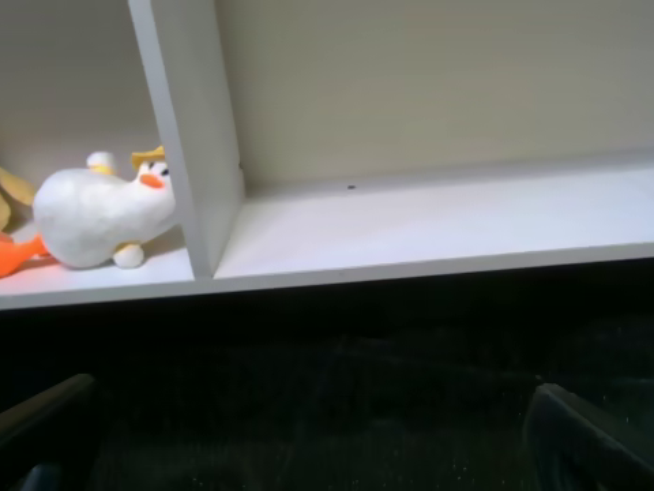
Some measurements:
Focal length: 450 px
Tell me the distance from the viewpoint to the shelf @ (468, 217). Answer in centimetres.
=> about 36.6 cm
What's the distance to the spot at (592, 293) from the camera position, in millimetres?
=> about 391 mm
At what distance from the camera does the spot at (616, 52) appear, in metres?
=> about 0.437 m
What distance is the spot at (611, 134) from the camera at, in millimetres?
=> about 472 mm
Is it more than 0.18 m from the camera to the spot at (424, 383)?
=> yes
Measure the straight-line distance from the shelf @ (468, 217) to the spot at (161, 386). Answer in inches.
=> about 11.1 in
